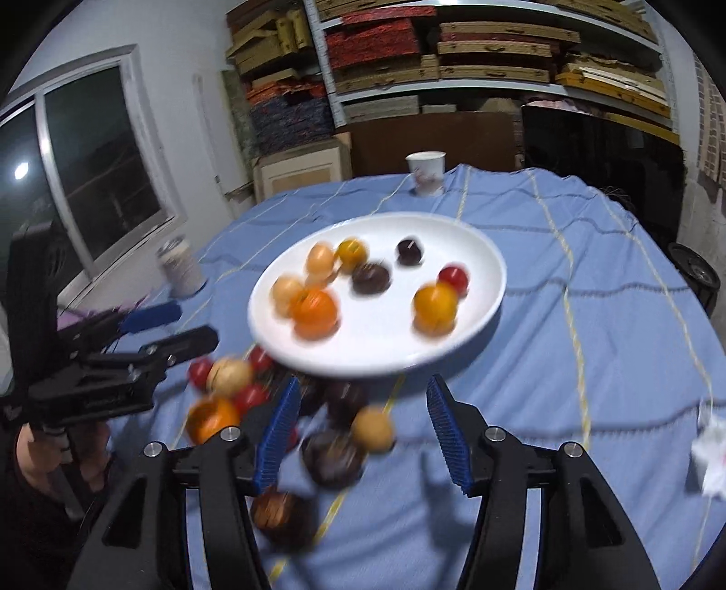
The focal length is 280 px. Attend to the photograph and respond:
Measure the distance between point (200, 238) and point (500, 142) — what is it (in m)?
1.620

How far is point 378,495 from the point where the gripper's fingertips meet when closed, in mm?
78

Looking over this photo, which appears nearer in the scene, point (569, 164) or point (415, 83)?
point (569, 164)

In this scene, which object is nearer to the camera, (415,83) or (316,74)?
(415,83)

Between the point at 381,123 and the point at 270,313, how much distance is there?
1.308m

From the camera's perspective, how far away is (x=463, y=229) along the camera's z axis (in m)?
0.302

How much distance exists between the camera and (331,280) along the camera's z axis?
0.319 m

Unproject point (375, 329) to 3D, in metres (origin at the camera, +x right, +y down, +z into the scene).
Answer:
(0.010, 0.018, 0.248)

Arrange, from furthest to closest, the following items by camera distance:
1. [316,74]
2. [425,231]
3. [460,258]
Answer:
[316,74] > [425,231] > [460,258]

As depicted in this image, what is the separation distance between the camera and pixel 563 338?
19.8cm

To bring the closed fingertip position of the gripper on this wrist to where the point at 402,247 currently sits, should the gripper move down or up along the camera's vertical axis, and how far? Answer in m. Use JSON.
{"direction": "up", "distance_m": 0.105}

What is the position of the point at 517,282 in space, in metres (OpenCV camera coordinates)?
(0.162, -0.028, 0.263)

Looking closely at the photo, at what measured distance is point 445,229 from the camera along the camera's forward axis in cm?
32.0

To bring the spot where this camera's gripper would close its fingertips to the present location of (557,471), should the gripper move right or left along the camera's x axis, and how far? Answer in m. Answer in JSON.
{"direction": "right", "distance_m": 0.054}

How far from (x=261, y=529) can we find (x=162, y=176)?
1609mm

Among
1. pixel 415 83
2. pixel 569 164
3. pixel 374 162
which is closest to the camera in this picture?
pixel 569 164

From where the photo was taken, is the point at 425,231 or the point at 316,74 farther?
the point at 316,74

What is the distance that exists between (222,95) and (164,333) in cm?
164.4

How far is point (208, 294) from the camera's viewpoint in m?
0.386

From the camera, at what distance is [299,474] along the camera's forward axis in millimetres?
162

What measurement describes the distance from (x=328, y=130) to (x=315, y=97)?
0.249m

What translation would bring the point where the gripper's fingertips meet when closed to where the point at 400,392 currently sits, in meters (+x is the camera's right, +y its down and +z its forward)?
(0.025, 0.025, 0.072)

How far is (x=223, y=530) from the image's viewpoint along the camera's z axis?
4.0 cm

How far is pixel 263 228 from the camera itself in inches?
21.51

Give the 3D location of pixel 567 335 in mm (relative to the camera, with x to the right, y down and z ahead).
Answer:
(179, 23, 199)

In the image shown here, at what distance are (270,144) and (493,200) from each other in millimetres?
1588

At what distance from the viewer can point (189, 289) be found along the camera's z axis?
1.268 feet
